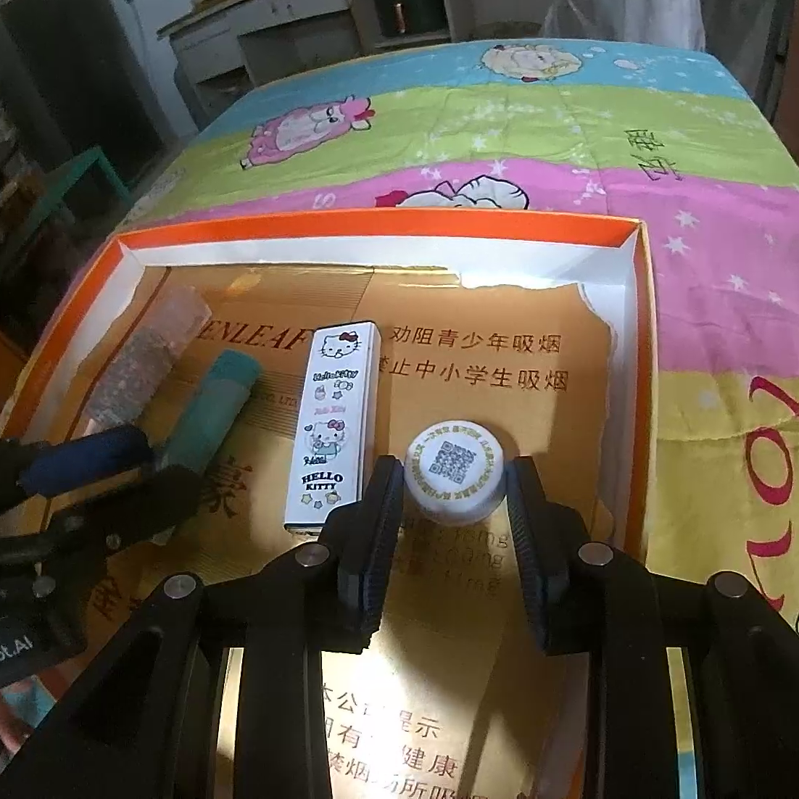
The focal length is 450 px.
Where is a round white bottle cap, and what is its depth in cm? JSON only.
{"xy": [452, 470], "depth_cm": 12.1}
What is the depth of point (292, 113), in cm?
34.6
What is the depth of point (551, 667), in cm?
9.8
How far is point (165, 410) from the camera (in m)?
0.168
